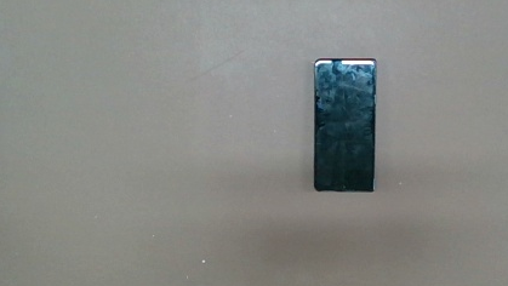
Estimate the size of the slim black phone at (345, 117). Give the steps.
True size ≈ 15.4 cm
Edge pixels: (345, 59), (345, 190)
Size in the image = 190 − 59 = 131 px
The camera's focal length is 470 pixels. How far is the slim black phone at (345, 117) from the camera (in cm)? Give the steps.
Distance = focal length × true size / size in the image = 470 × 15.4 / 131 = 55.3 cm
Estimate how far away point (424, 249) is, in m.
0.576
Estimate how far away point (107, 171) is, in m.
0.565
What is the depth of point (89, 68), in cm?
55.2
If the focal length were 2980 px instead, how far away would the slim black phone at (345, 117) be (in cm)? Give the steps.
Distance = focal length × true size / size in the image = 2980 × 15.4 / 131 = 350.3 cm
